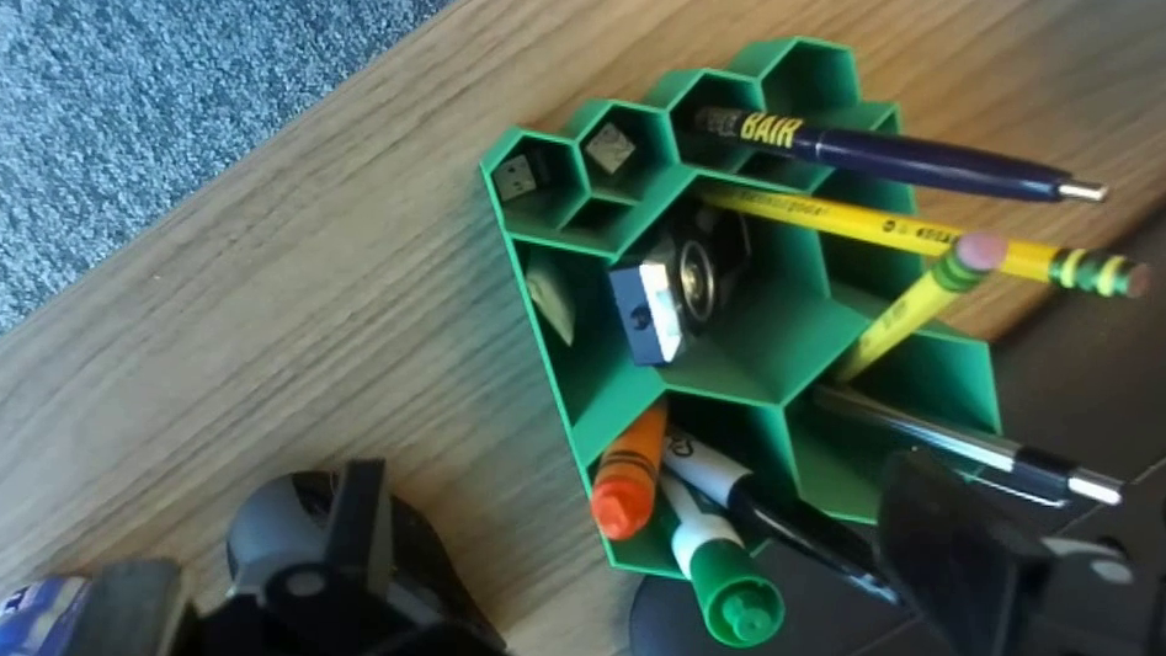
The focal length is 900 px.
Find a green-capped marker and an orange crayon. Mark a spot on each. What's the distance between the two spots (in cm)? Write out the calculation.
Green-capped marker: pixel (736, 595), depth ≈ 20.5 cm
Orange crayon: pixel (632, 459), depth ≈ 21.4 cm
Gap across the image ≈ 3.8 cm
Depth gap = 21.4 − 20.5 = 0.9 cm
Total distance = √(gap across the image² + depth gap²) = √(3.8² + 0.9²) = 3.9 cm
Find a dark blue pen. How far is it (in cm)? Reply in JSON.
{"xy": [911, 160], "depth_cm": 19.8}
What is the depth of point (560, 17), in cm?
27.4
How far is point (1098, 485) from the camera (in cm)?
19.8
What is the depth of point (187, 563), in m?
0.330
